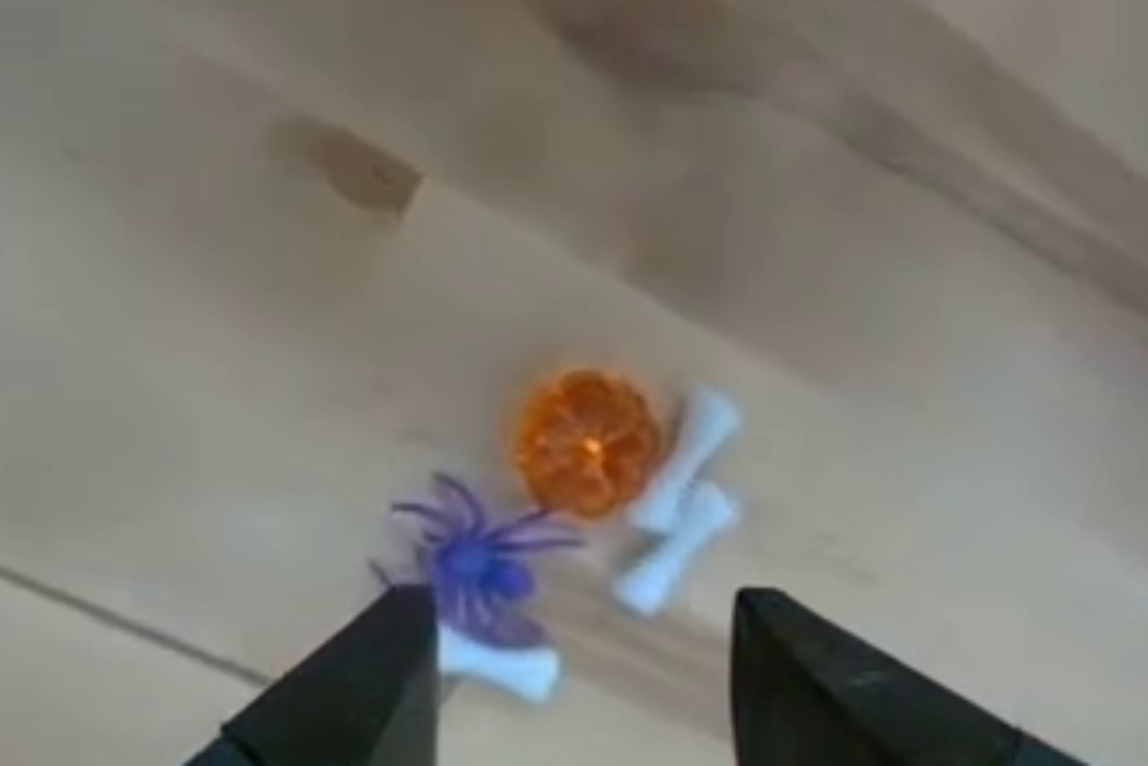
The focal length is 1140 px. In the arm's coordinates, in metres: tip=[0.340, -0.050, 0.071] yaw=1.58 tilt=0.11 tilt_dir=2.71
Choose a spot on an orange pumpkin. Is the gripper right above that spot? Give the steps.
Orange pumpkin: at (589, 438)
Where the gripper would land: (541, 448)
Gap right in the picture: about 0.008 m
Gap up in the picture: about 0.002 m
Picture right, in the arm's axes = (cos(yaw), sin(yaw)) = (cos(1.58), sin(1.58)) = (-0.009, 1.000)
Picture up, in the arm's axes = (-sin(yaw), cos(yaw)) = (-1.000, -0.009)
Move = gap right * picture right + gap up * picture up = 0.008 * (-0.009, 1.000) + 0.002 * (-1.000, -0.009) = (-0.002, 0.008) m
Goal = tip + move = (0.340, -0.050) + (-0.002, 0.008) = (0.338, -0.042) m
Distance to move = sqrt((-0.002)^2 + 0.008^2) = 0.008 m
Lined up (within 0.02 m)? 0.008 < 0.02, so yes
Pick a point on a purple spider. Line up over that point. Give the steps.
Purple spider: at (477, 564)
Where the gripper would land: (541, 448)
Gap right in the picture: about -0.010 m
Gap up in the picture: about -0.019 m
Picture right, in the arm's axes = (cos(yaw), sin(yaw)) = (cos(1.58), sin(1.58)) = (-0.009, 1.000)
Picture up, in the arm's axes = (-sin(yaw), cos(yaw)) = (-1.000, -0.009)
Move = gap right * picture right + gap up * picture up = -0.010 * (-0.009, 1.000) + (-0.019) * (-1.000, -0.009) = (0.019, -0.010) m
Goal = tip + move = (0.340, -0.050) + (0.019, -0.010) = (0.359, -0.060) m
Distance to move = sqrt(0.019^2 + (-0.010)^2) = 0.021 m
Lined up before the move (within 0.02 m)? 0.021 >= 0.02, so no
